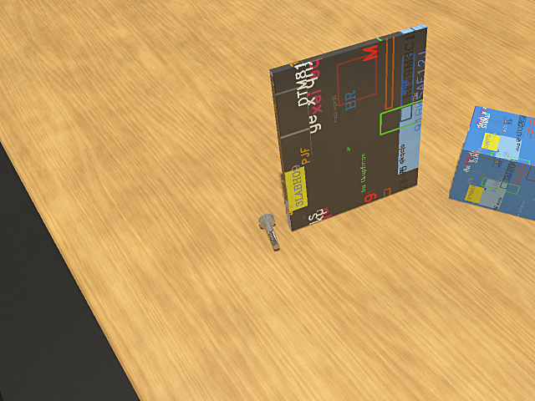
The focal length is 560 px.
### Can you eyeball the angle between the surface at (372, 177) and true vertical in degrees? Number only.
10

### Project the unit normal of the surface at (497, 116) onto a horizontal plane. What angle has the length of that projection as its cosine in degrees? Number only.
90

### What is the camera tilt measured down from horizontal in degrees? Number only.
48

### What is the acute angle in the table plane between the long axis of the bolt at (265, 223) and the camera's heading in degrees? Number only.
13

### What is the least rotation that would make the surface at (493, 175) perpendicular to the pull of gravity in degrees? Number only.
90

